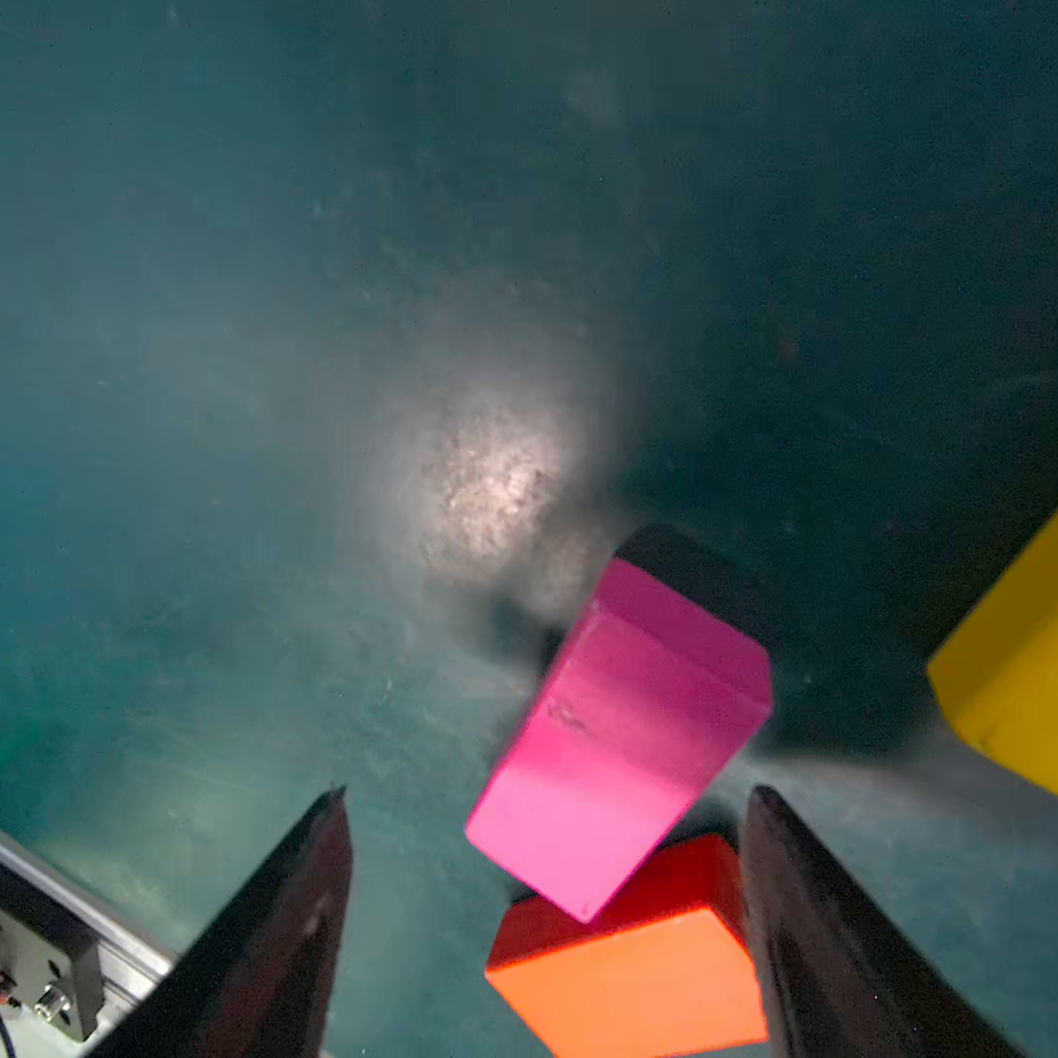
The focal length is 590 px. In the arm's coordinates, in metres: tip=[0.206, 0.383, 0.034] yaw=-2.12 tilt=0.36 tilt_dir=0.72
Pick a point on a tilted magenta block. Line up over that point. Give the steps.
Tilted magenta block: at (619, 732)
Going straight down, the gripper lands at: (551, 805)
Gap right in the image ≈ 0.012 m
Gap up in the image ≈ 0.018 m
Image right, in the arm's axes = (cos(yaw), sin(yaw)) = (cos(-2.12), sin(-2.12)) = (-0.522, -0.853)
Image up, in the arm's axes = (-sin(yaw), cos(yaw)) = (0.853, -0.522)
Move = gap right × image right + gap up × image up = 0.012 × (-0.522, -0.853) + 0.018 × (0.853, -0.522) = (0.009, -0.020) m
New position = tip + move = (0.206, 0.383) + (0.009, -0.020) = (0.215, 0.363) m
Distance to move = √(0.009² + (-0.020)²) = 0.022 m
Lined up already (within 0.02 m)? 0.022 ≥ 0.02, so no
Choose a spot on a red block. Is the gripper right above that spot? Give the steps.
Red block: at (629, 954)
Going straight down, the gripper lands at: (551, 805)
Gap right in the image ≈ 0.015 m
Gap up in the image ≈ -0.031 m
Image right, in the arm's axes = (cos(yaw), sin(yaw)) = (cos(-2.12), sin(-2.12)) = (-0.522, -0.853)
Image up, in the arm's axes = (-sin(yaw), cos(yaw)) = (0.853, -0.522)
Move = gap right × image right + gap up × image up = 0.015 × (-0.522, -0.853) + (-0.031) × (0.853, -0.522) = (-0.034, 0.003) m
New position = tip + move = (0.206, 0.383) + (-0.034, 0.003) = (0.172, 0.386) m
Distance to move = √((-0.034)² + 0.003²) = 0.034 m
Lined up (within 0.02 m)? 0.034 ≥ 0.02, so no
